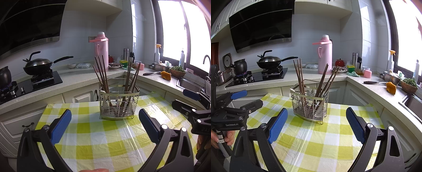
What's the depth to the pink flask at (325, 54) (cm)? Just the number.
67.5
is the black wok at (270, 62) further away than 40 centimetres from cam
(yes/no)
Yes
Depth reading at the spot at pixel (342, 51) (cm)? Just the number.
110.2
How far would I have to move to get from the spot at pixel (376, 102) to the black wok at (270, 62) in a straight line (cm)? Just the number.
94.2
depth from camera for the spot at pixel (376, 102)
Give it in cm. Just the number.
42.1
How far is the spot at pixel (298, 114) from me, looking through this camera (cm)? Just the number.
37.0
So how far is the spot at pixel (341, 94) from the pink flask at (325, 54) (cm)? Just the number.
42.7
